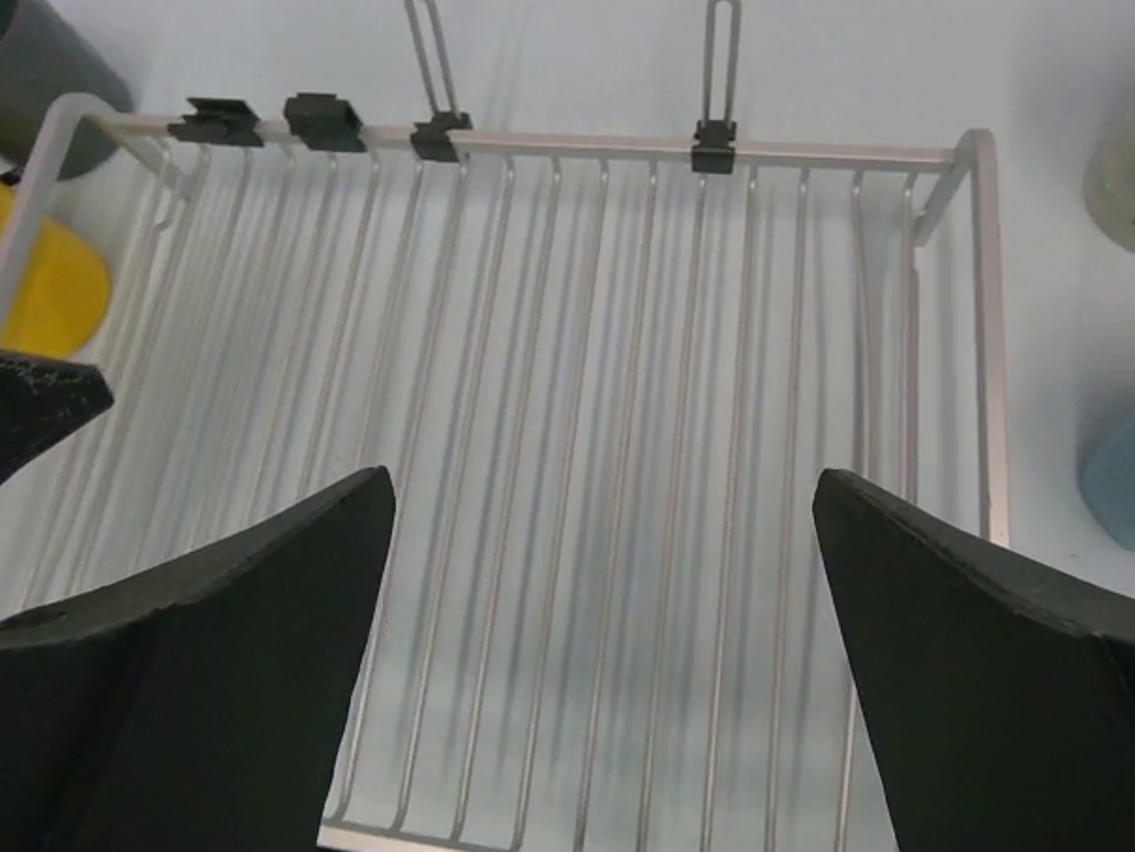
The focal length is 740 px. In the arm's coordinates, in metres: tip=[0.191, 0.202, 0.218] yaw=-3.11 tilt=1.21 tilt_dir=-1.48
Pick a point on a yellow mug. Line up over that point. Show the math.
Yellow mug: pixel (60, 299)
Where the gripper would land: (676, 579)
Gap right in the image ≈ -0.314 m
Gap up in the image ≈ 0.142 m
Image right, in the arm's axes = (cos(yaw), sin(yaw)) = (cos(-3.11), sin(-3.11)) = (-1.000, -0.032)
Image up, in the arm's axes = (-sin(yaw), cos(yaw)) = (0.032, -1.000)
Move = gap right × image right + gap up × image up = -0.314 × (-1.000, -0.032) + 0.142 × (0.032, -1.000) = (0.319, -0.132) m
Target = tip + move = (0.191, 0.202) + (0.319, -0.132) = (0.510, 0.070) m
Length of the move = √(0.319² + (-0.132)²) = 0.345 m
Already lined up (within 0.02 m)? 0.345 ≥ 0.02, so no
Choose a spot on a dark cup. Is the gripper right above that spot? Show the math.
Dark cup: pixel (47, 62)
Where the gripper would land: (676, 579)
Gap right in the image ≈ -0.316 m
Gap up in the image ≈ 0.261 m
Image right, in the arm's axes = (cos(yaw), sin(yaw)) = (cos(-3.11), sin(-3.11)) = (-1.000, -0.032)
Image up, in the arm's axes = (-sin(yaw), cos(yaw)) = (0.032, -1.000)
Move = gap right × image right + gap up × image up = -0.316 × (-1.000, -0.032) + 0.261 × (0.032, -1.000) = (0.324, -0.251) m
Target = tip + move = (0.191, 0.202) + (0.324, -0.251) = (0.515, -0.049) m
Length of the move = √(0.324² + (-0.251)²) = 0.410 m
Lined up (within 0.02 m)? 0.410 ≥ 0.02, so no
